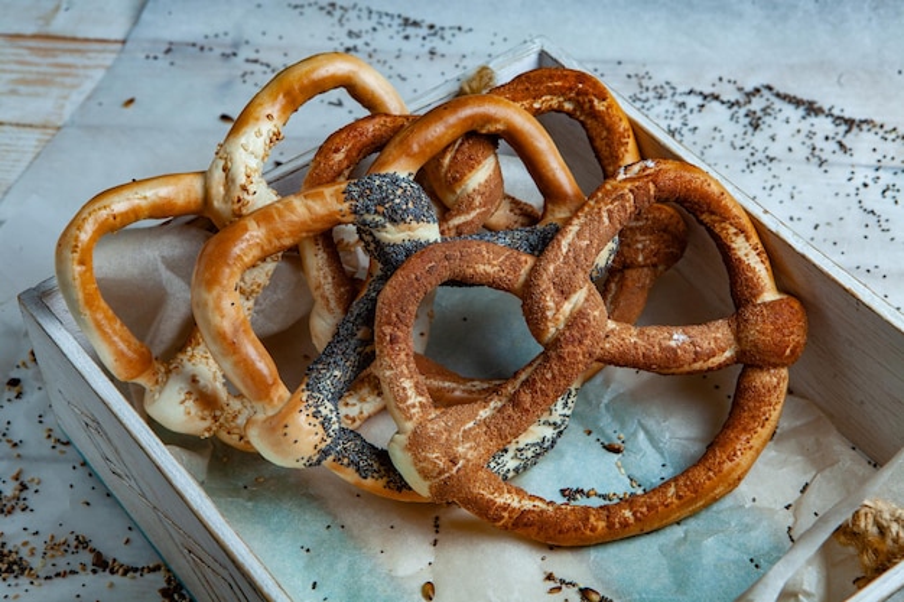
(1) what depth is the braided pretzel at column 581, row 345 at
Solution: About 631 millimetres from the camera.
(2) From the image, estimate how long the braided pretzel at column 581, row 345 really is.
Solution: That's around 145 millimetres.
